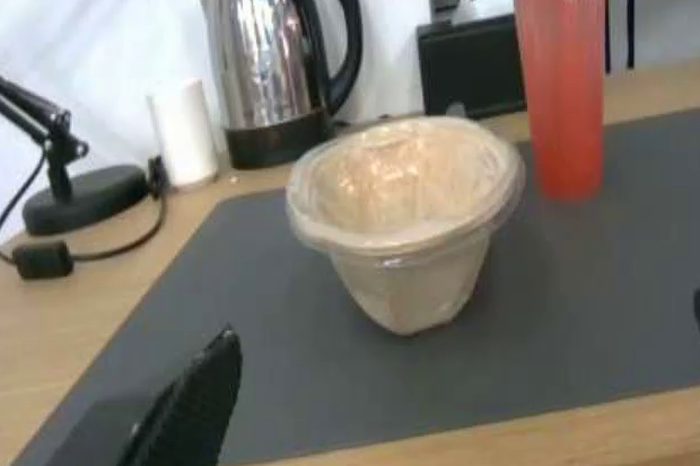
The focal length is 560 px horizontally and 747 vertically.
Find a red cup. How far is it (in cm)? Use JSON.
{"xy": [560, 43], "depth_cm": 43.1}
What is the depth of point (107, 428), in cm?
9.0
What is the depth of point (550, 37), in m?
0.432
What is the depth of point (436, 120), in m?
0.457
